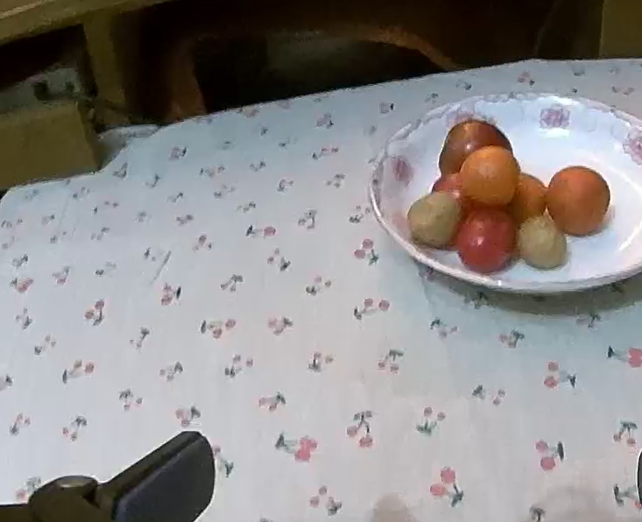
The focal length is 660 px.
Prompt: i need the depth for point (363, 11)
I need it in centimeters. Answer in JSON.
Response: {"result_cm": 52.4}

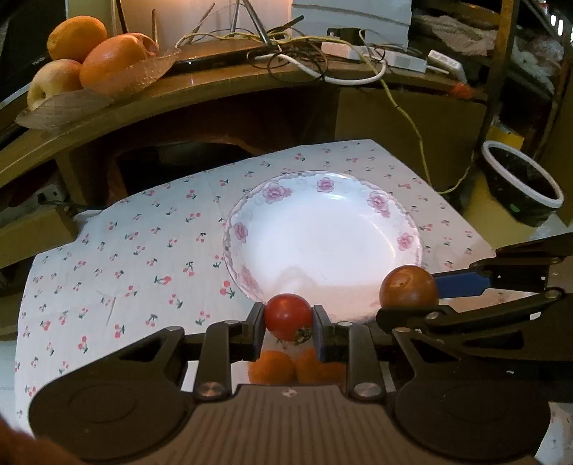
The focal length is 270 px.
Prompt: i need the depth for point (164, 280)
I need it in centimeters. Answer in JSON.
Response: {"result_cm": 23.7}

